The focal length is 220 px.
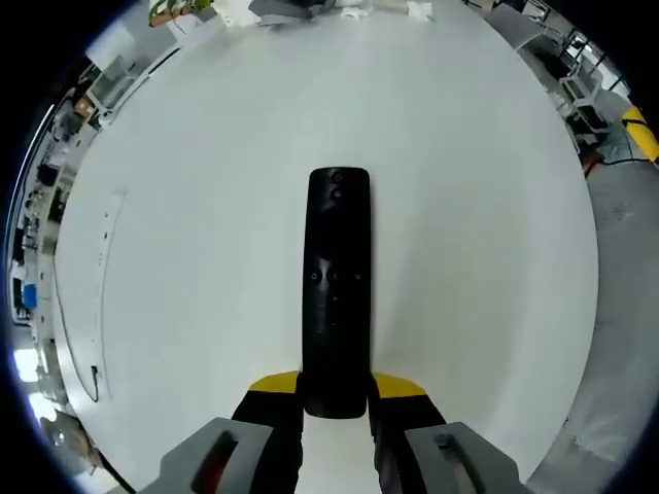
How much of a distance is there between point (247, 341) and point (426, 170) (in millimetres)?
167

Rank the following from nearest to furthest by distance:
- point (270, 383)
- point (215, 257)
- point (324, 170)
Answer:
point (270, 383) < point (324, 170) < point (215, 257)

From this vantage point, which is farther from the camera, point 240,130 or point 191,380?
point 240,130

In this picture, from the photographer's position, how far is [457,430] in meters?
0.047

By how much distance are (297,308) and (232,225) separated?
0.240 ft

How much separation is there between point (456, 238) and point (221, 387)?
0.636 feet

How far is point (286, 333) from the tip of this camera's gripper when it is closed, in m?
0.032

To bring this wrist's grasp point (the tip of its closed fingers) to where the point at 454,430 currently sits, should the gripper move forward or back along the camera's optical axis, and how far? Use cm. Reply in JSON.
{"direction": "back", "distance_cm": 7.7}

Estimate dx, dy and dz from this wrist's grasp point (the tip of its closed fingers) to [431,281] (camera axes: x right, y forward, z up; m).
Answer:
(0.058, 0.000, 0.041)

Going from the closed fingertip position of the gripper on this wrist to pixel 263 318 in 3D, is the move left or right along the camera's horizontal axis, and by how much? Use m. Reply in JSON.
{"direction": "left", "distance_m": 0.046}

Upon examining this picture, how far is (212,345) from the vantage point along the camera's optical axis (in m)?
0.127

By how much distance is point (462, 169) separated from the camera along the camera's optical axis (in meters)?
0.132

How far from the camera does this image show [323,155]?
13.8cm

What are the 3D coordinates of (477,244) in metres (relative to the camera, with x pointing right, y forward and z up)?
(0.091, 0.125, 0.015)

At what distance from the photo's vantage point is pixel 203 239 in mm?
137

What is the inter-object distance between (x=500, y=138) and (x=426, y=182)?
0.109m

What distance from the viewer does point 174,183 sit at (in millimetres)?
146

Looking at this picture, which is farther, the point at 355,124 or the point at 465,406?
the point at 355,124

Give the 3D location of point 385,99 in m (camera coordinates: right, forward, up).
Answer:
(0.038, 0.143, 0.143)

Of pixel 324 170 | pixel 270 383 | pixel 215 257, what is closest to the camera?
pixel 270 383

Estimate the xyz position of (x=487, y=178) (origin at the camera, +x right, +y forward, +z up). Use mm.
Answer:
(113, 130, 68)

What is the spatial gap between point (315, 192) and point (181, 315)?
135 mm

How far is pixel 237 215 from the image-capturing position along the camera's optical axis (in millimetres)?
137

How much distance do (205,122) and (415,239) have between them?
0.227 meters

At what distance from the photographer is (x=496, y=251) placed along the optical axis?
124mm

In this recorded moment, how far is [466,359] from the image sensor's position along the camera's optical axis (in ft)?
0.383
